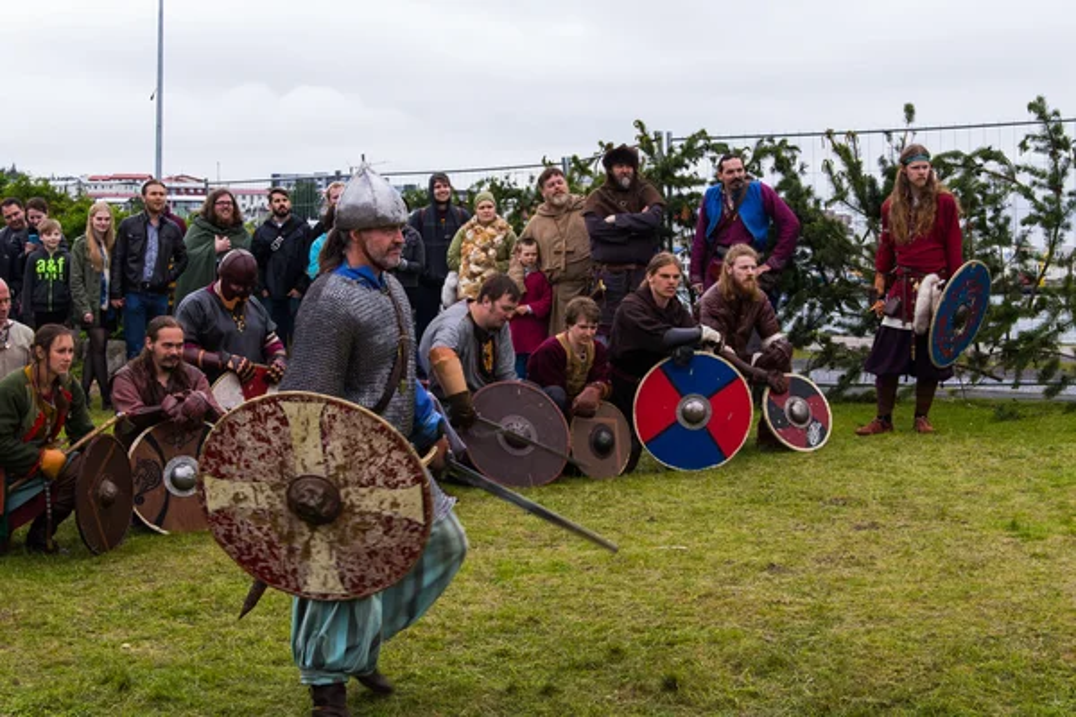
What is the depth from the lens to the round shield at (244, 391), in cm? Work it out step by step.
Edge pixels: (213, 396), (268, 373)
Physical size across the line of sight ≈ 31.0 cm
Size in the image = sqrt((268 - 213)^2 + (396 - 373)^2) = 60 px
Focal length ≈ 1560 px
Distance from the camera = focal length * physical size / size in the image = 1560 * 31.0 / 60 = 806.0 cm
